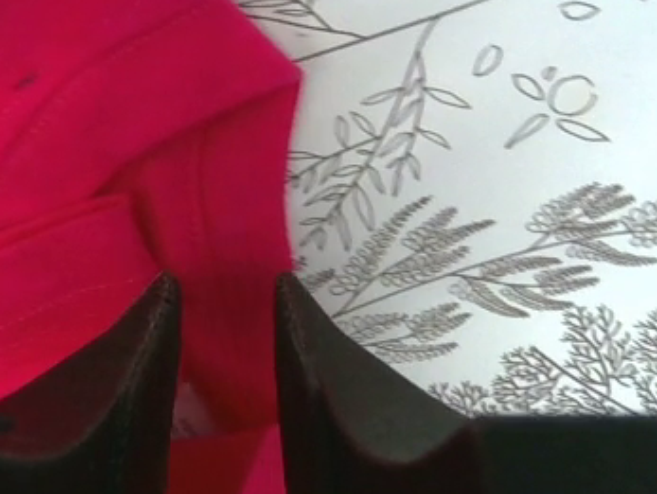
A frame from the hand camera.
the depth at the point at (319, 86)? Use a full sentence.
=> The camera is separated from the point at (319, 86) by 0.142 m.
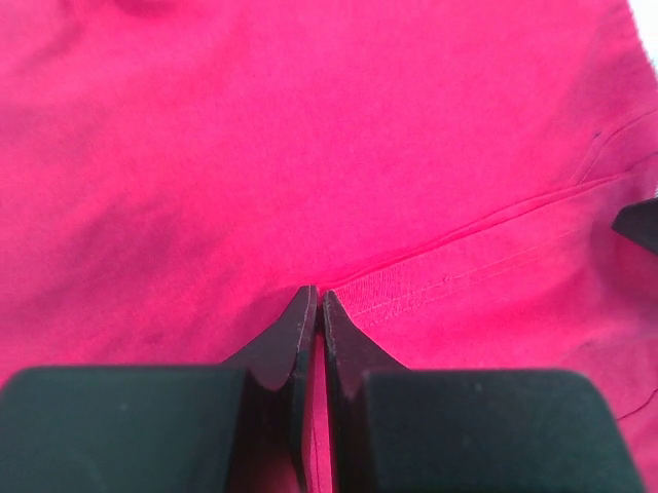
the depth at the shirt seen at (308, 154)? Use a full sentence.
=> The camera is separated from the shirt seen at (308, 154) by 0.155 m.
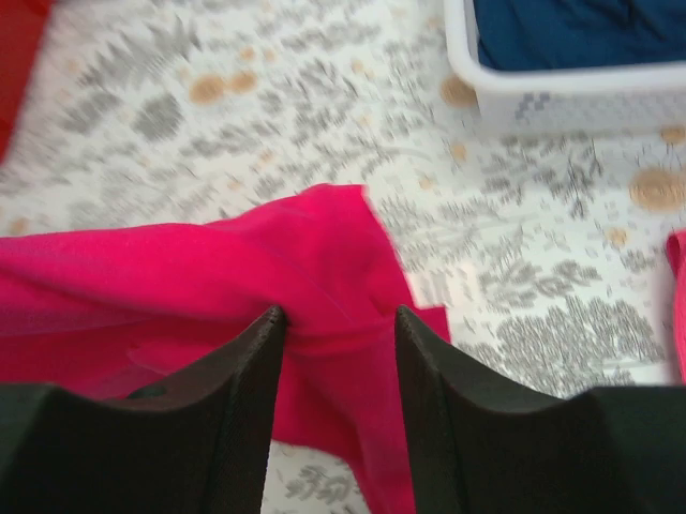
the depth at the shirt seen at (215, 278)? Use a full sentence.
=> The camera is separated from the shirt seen at (215, 278) by 0.151 m.
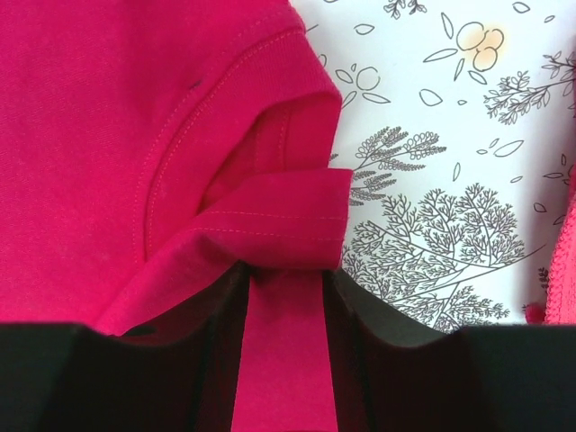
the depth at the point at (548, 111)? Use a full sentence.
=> The camera is separated from the point at (548, 111) by 0.130 m.
